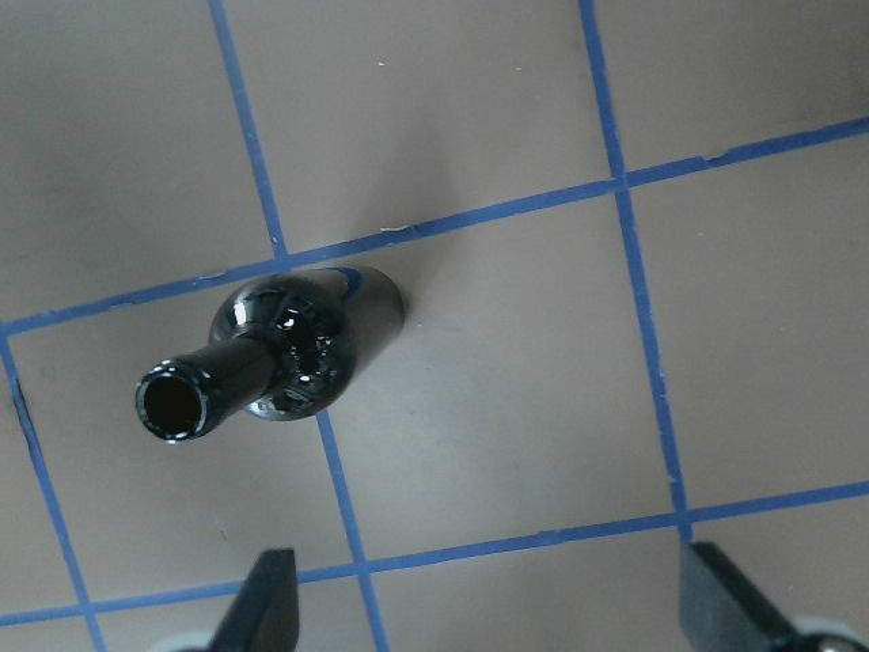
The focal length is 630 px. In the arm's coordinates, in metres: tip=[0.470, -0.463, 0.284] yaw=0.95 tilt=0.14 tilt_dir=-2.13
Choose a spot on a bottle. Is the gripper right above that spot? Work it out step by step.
Bottle: at (291, 338)
Going straight down, the gripper lands at: (512, 366)
Error right in the image ≈ -0.094 m
Error up in the image ≈ 0.042 m
Image right, in the arm's axes = (cos(yaw), sin(yaw)) = (cos(0.95), sin(0.95)) = (0.582, 0.813)
Image up, in the arm's axes = (-sin(yaw), cos(yaw)) = (-0.813, 0.582)
Move = error right × image right + error up × image up = -0.094 × (0.582, 0.813) + 0.042 × (-0.813, 0.582) = (-0.089, -0.052) m
New position = tip + move = (0.470, -0.463) + (-0.089, -0.052) = (0.381, -0.515) m
Distance to move = √((-0.089)² + (-0.052)²) = 0.103 m
Lined up (within 0.02 m)? 0.103 ≥ 0.02, so no
